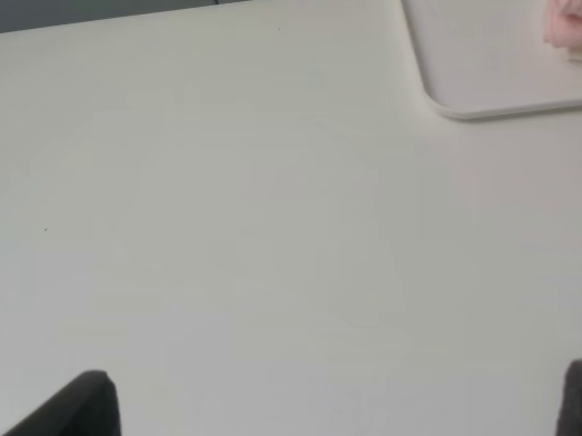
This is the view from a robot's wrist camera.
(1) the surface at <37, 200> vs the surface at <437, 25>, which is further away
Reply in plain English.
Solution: The more distant is the surface at <437, 25>.
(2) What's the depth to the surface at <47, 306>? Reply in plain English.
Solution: 451 mm.
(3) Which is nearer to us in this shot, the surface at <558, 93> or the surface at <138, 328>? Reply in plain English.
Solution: The surface at <138, 328>, it seems.
